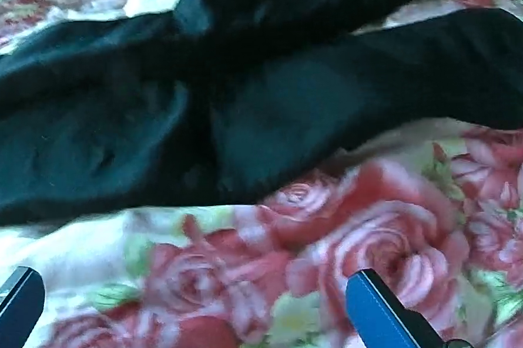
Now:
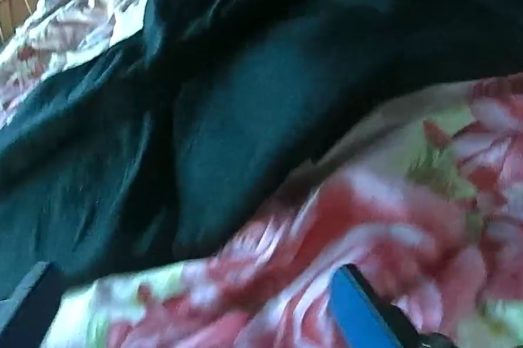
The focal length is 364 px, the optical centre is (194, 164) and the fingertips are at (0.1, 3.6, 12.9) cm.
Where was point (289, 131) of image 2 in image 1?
[328, 127]
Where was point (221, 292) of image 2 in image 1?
[271, 231]
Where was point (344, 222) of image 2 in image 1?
[374, 195]
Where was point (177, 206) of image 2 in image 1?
[216, 161]
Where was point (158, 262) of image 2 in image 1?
[197, 201]
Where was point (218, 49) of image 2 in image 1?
[257, 49]
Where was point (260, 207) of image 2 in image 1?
[302, 173]
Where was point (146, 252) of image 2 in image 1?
[189, 188]
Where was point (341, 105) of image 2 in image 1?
[372, 120]
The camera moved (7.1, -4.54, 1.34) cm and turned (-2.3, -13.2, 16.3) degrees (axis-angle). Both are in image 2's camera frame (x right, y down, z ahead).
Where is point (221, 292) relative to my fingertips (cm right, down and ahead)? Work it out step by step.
Same point in image 1: (271, 231)
Lens distortion: small
Without the rotation = (271, 231) rotated by (2.3, 13.2, -16.3) degrees = (379, 183)
Parallax in x = 379 - 221 = 158 px
Pixels from centre = 379 - 194 = 185 px
Depth = (focal length × move right - pixels from centre × move ahead) / parallax = (364 × 7.1 - 185 × 1.34) / 158 = (2584.4 - 247.9) / 158 = 2336.5 / 158 = 14.8 cm
Right of the camera ≈ 1.1 cm
Down from the camera ≈ 5.4 cm
Offset = (right, down, depth) - fingertips = (1.1, 5.4, 14.8) - (0.1, 3.6, 12.9) = (1.0, 1.8, 1.9) cm
Between the fingers? no
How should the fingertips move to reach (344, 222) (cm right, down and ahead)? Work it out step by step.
Same point in image 1: (374, 195)
Lens distortion: too large to triangulate
Depth ≈ 13.5 cm
Right of the camera ≈ 6.0 cm
Down from the camera ≈ 2.3 cm
Offset = (right, down, depth) - fingertips = (6.0, 2.3, 13.5) - (0.1, 3.6, 12.9) = (5.9, -1.3, 0.6) cm
Between the fingers? no
